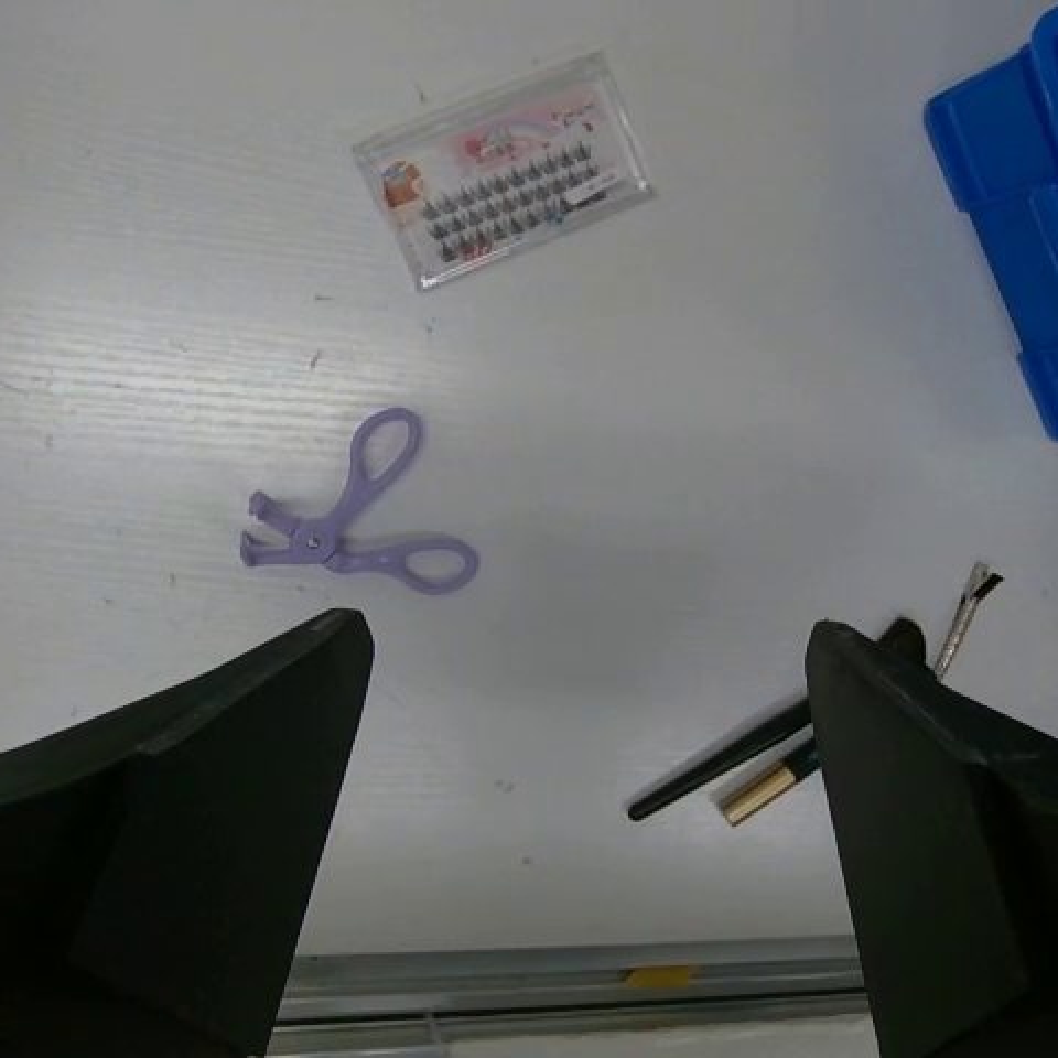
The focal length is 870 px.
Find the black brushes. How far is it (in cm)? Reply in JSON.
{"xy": [704, 774], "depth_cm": 42.8}
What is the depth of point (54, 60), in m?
0.331
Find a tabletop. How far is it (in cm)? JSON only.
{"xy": [794, 441], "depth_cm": 42.6}
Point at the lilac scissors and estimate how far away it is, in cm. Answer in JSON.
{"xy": [316, 541], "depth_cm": 37.2}
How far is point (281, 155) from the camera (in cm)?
35.5
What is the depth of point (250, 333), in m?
0.360
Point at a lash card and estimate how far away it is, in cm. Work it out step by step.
Location: (501, 175)
Endpoints: (384, 218), (630, 119)
Apparent size = sqrt((630 - 384)**2 + (218 - 119)**2) = 265 px
Real size ~ 11.8 cm
Distance from the camera = focal length * real size / apparent size = 870 * 11.8 / 265 = 38.7 cm
